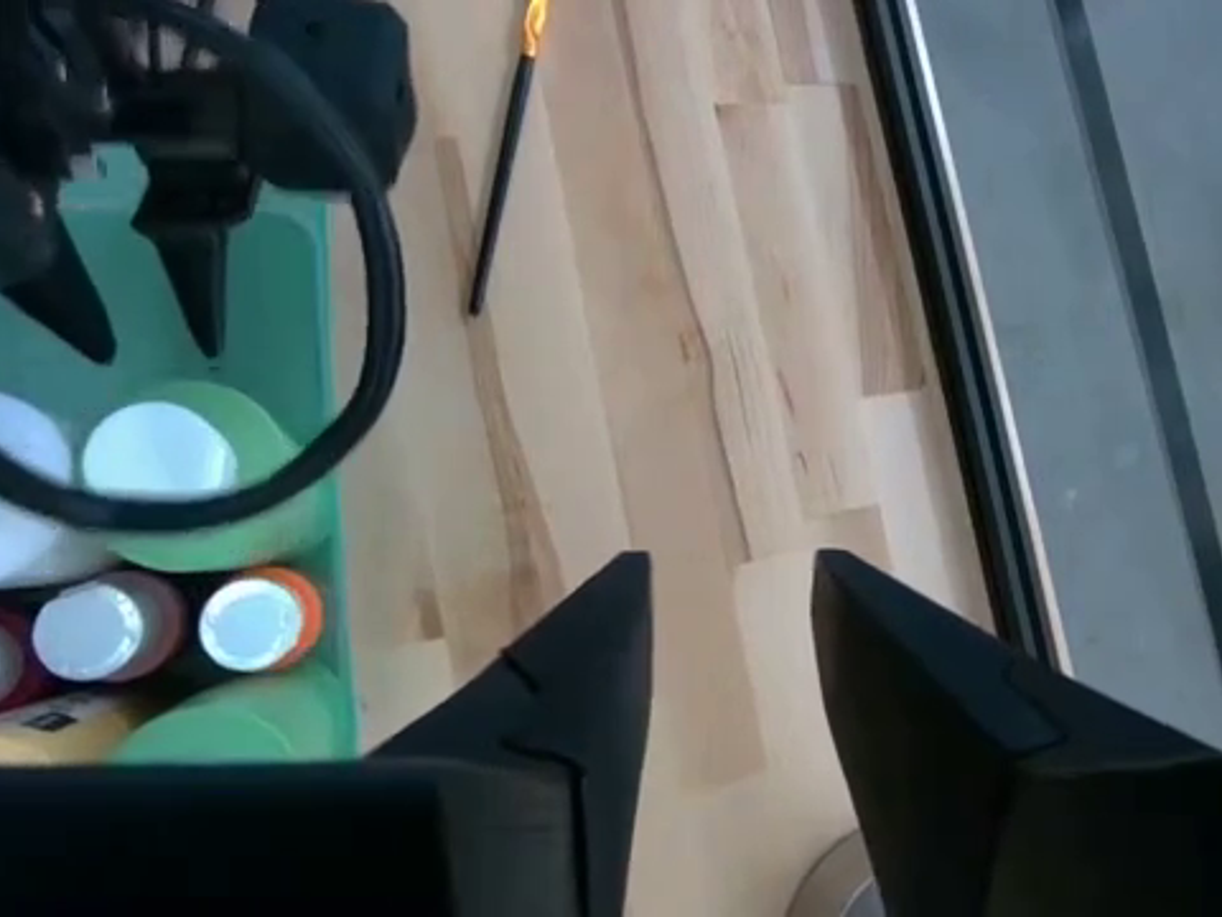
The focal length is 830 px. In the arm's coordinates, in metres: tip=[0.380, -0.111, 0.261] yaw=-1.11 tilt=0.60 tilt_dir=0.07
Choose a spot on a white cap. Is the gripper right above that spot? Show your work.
White cap: at (159, 454)
Spot straight below the gripper: (539, 603)
Error right in the picture ≈ -0.103 m
Error up in the picture ≈ 0.031 m
Picture right, in the arm's axes = (cos(yaw), sin(yaw)) = (cos(-1.11), sin(-1.11)) = (0.445, -0.896)
Picture up, in the arm's axes = (-sin(yaw), cos(yaw)) = (0.896, 0.445)
Move = error right · picture right + error up · picture up = -0.103 · (0.445, -0.896) + 0.031 · (0.896, 0.445) = (-0.018, 0.106) m
Target = tip + move = (0.380, -0.111) + (-0.018, 0.106) = (0.362, -0.005) m
Distance to move = √((-0.018)² + 0.106²) = 0.108 m
Lined up (within 0.02 m)? 0.108 ≥ 0.02, so no
